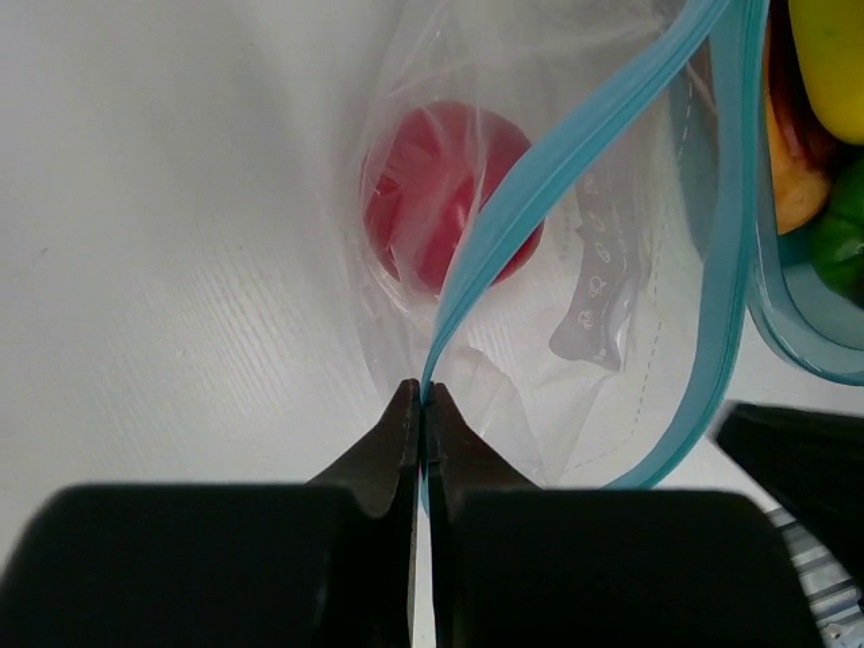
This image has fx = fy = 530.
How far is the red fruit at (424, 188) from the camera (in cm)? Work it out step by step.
Real size ~ 8.7 cm
Edge pixels: (380, 260), (475, 107)
Size in pixels = sqrt((475 - 380)**2 + (260 - 107)**2) = 180 px
Distance = focal length * real size / size in pixels = 530 * 8.7 / 180 = 25.6 cm
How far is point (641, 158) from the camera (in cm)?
26.7
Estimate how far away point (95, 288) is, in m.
0.243
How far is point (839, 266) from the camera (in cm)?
25.3
